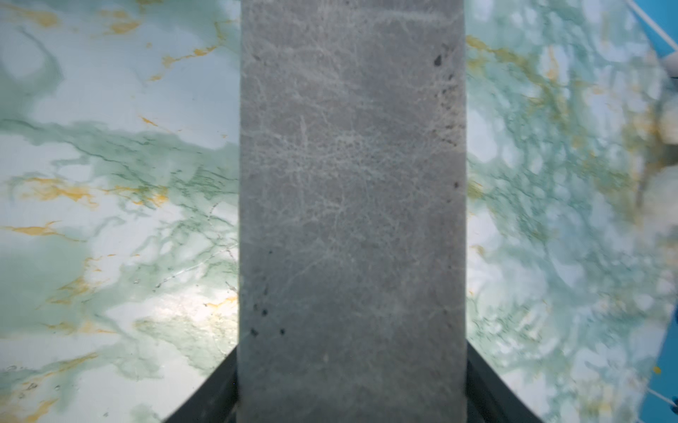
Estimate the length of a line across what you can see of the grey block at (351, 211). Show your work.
Real size ≈ 6.2 cm
Edge pixels: (240, 211), (464, 211)
Apparent size = 464 - 240 = 224 px
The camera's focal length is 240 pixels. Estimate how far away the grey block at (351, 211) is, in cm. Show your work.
Distance = focal length · real size / apparent size = 240 · 6.2 / 224 = 6.6 cm
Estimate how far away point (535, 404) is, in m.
0.311
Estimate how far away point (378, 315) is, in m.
0.068
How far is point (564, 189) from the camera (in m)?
0.290
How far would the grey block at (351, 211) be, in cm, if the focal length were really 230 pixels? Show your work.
Distance = focal length · real size / apparent size = 230 · 6.2 / 224 = 6.4 cm
